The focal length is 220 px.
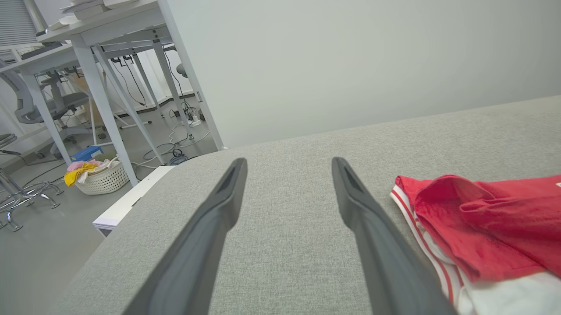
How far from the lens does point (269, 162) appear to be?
39.5 cm

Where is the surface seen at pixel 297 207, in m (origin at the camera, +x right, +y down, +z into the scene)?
(0.023, 0.076, 0.282)

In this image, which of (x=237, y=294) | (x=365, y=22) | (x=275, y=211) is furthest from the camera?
(x=365, y=22)

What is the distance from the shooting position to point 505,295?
139mm

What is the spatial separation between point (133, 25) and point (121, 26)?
0.054 m

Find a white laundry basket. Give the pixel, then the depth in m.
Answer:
(98,176), 1.140 m

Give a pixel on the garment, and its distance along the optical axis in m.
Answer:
(482,227), 0.174 m

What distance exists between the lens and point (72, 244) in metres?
0.941

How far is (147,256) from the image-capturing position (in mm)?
276

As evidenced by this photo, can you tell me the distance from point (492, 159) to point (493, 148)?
0.104 feet

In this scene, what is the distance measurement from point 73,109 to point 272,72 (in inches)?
99.39

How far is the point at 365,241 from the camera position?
0.070 metres

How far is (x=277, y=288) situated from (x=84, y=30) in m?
1.119

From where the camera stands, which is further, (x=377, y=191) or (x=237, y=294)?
(x=377, y=191)

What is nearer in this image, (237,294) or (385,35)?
(237,294)

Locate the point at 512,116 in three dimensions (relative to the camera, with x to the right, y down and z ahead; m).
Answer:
(0.408, -0.058, 0.358)

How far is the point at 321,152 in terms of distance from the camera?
38.4cm

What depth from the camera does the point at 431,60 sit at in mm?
578

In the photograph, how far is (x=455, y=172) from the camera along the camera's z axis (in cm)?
26.8
